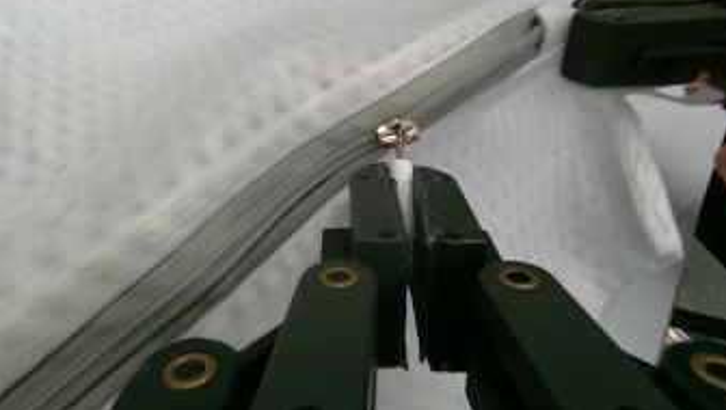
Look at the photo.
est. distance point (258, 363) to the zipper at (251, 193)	53mm
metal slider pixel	(396, 134)
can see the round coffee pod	nope
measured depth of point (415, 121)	126mm
